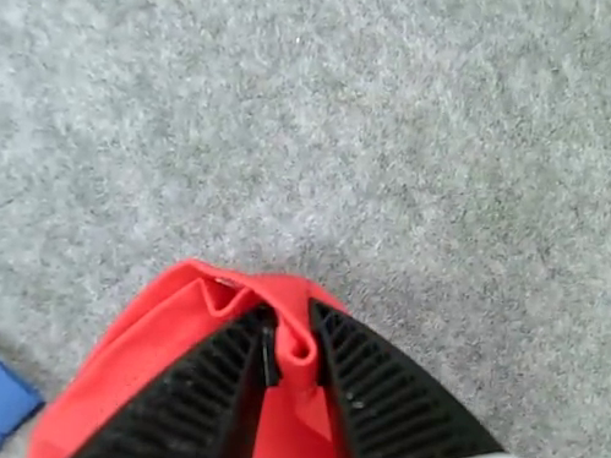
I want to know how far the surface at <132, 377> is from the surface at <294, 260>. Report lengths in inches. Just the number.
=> 2
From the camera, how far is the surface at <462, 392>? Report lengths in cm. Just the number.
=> 18
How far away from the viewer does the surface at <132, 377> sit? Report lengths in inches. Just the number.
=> 6
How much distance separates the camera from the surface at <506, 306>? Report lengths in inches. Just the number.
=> 7
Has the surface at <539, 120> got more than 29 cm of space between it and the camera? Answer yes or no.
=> No.
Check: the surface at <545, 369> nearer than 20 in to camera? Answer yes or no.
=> Yes.
